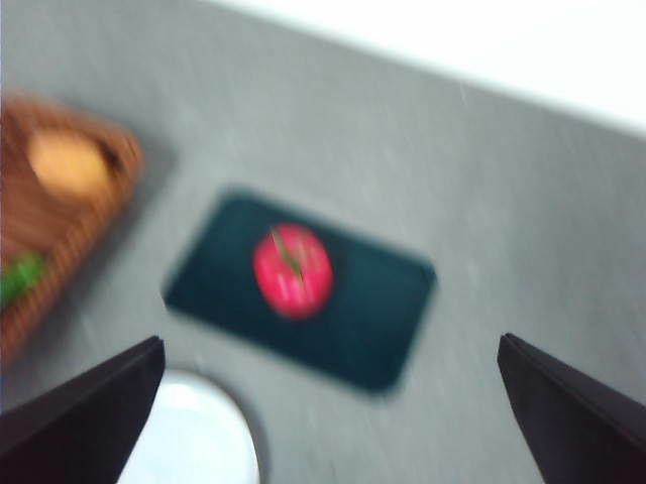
(1) Estimate depth: the tomato @ (293, 270).
[A] 0.208 m [B] 0.432 m
Solution: B
(2) Does the tray @ (373, 328) measure less than 0.3 m from side to side?
[A] Yes [B] No
Solution: A
(3) Distance from the tray @ (373, 328) to the basket @ (61, 212)?
[A] 0.163 m [B] 0.245 m [C] 0.368 m
Solution: C
(4) The tray @ (373, 328), length end to end?
[A] 0.259 m [B] 0.031 m [C] 0.127 m [D] 0.062 m
Solution: A
